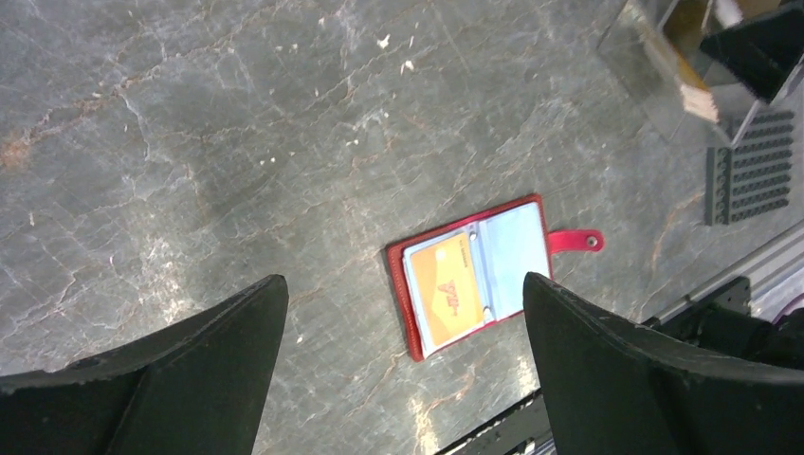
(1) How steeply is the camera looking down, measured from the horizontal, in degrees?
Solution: 64 deg
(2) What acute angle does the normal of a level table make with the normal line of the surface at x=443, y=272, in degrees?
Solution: 2 deg
